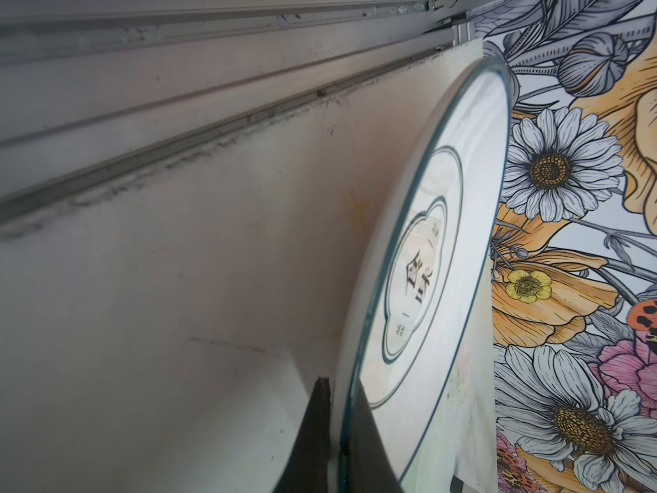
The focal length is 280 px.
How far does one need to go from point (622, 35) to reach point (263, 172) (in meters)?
0.34

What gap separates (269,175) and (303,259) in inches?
1.26

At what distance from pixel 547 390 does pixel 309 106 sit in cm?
60.3

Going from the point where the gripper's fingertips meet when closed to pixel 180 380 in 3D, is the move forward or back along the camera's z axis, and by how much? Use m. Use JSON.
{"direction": "back", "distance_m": 0.020}

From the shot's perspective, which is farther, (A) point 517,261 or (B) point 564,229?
(A) point 517,261

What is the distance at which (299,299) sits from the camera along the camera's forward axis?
0.349 feet

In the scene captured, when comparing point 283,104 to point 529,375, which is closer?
point 283,104

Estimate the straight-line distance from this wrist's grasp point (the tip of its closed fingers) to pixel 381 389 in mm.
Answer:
42

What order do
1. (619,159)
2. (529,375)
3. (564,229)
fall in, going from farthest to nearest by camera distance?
(529,375), (564,229), (619,159)

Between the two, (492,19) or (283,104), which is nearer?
(283,104)

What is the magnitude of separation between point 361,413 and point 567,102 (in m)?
0.36

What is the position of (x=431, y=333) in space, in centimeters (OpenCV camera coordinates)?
(6.5, 5.1, 17.3)

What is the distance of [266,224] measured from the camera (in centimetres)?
9.2

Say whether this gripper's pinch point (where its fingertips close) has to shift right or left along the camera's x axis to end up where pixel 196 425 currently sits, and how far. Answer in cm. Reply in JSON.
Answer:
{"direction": "left", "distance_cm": 4.1}

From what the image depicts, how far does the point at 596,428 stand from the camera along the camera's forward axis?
0.45 metres

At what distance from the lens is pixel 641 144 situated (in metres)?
0.25

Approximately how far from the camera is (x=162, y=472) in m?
0.07

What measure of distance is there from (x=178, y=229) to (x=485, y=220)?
190 millimetres

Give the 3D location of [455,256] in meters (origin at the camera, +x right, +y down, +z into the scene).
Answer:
(0.080, 0.005, 0.171)

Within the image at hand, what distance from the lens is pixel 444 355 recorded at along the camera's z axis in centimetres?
19.7

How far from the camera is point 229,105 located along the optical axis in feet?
0.27

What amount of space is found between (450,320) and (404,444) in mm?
79

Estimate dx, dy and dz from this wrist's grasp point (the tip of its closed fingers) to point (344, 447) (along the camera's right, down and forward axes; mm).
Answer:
(0, -3, -30)

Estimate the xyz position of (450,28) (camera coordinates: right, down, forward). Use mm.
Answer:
(99, -165, 215)

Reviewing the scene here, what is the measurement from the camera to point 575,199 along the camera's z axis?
0.31 m

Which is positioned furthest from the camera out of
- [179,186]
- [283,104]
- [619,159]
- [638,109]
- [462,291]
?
[619,159]

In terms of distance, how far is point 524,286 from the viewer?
0.40m
